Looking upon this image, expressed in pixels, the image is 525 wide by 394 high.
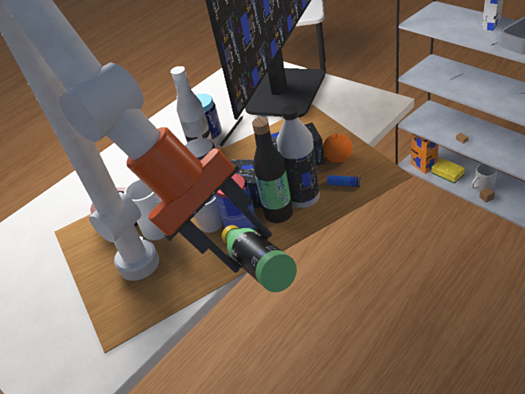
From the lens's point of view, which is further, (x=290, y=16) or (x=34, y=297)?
(x=290, y=16)

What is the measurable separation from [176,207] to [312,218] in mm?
466

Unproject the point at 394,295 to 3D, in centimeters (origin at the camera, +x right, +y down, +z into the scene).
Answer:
(46.9, 35.2, 189.4)

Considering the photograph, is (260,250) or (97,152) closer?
(260,250)

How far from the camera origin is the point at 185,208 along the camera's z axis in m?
0.66

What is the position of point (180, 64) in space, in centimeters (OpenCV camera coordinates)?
(-52.5, -85.2, 341.9)

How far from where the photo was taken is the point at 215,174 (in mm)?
670

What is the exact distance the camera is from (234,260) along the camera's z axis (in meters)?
0.72

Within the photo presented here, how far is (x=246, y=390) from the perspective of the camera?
5.666ft

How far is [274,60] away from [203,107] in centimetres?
21.4

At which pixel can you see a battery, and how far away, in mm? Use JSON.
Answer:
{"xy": [344, 180], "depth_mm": 1114}

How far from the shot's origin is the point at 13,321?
101.2 centimetres

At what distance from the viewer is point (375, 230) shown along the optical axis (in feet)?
6.99

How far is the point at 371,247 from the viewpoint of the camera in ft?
6.79

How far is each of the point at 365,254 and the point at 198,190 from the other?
1482 mm

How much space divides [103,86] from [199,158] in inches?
20.85

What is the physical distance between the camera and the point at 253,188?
42.67 inches

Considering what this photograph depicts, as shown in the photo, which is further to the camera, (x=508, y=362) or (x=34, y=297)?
(x=508, y=362)
